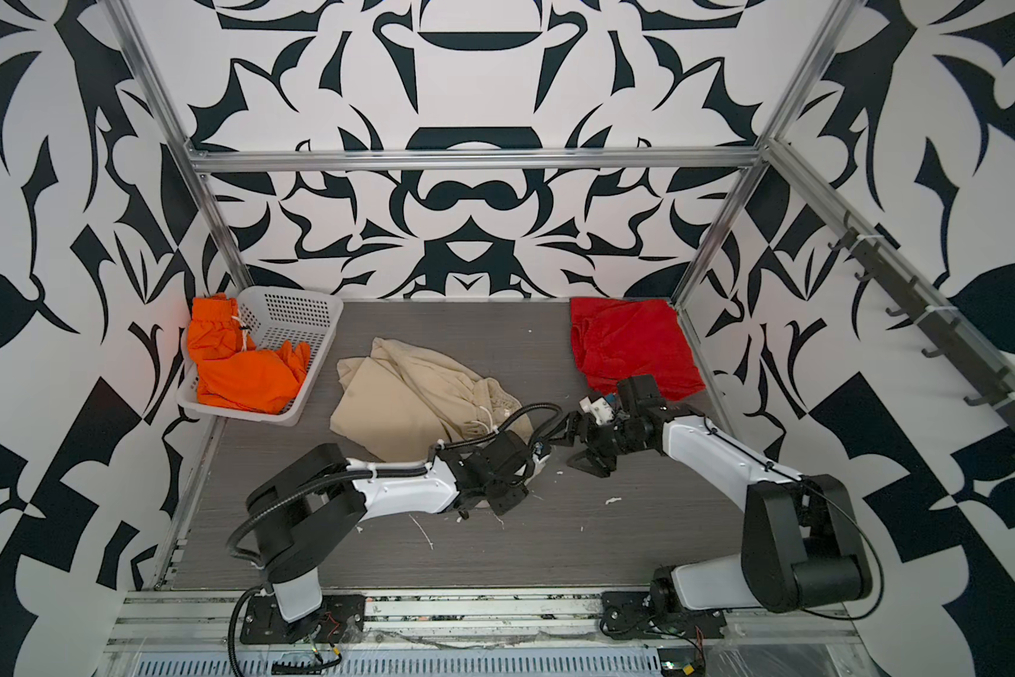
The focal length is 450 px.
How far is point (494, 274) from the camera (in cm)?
122.7
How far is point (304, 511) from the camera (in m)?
0.487
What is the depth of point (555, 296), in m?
1.285
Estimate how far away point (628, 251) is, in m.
1.168
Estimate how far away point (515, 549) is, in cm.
83.7
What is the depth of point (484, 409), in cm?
98.2
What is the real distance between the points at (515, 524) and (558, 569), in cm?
10.6
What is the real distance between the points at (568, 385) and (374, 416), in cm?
49.4
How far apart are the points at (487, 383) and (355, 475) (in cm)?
53.2
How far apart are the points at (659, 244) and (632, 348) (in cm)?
28.6
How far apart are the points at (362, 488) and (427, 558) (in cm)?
41.3
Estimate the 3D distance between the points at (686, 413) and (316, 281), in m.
0.967
